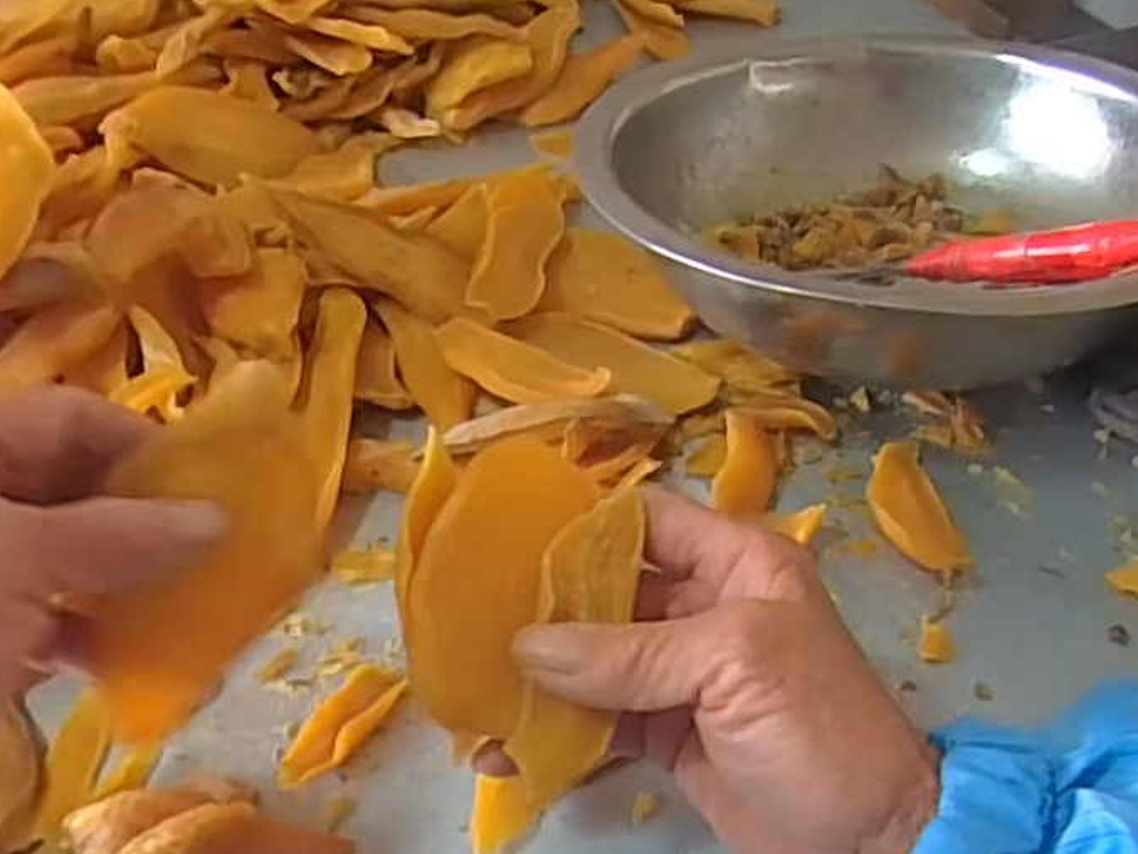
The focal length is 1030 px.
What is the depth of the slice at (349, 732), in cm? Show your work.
Endpoints: (392, 669), (282, 785)
Physical size ≈ 5.2 cm
Size in the image = √((392 - 282)² + (785 - 669)²) = 160 px
Depth = focal length × physical size / size in the image = 1030 × 5.2 / 160 = 33.5 cm
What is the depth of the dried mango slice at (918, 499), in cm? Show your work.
Endpoints: (885, 443), (949, 574)
Physical size ≈ 5.6 cm
Size in the image = √((949 - 885)² + (574 - 443)²) = 146 px
Depth = focal length × physical size / size in the image = 1030 × 5.6 / 146 = 39.5 cm
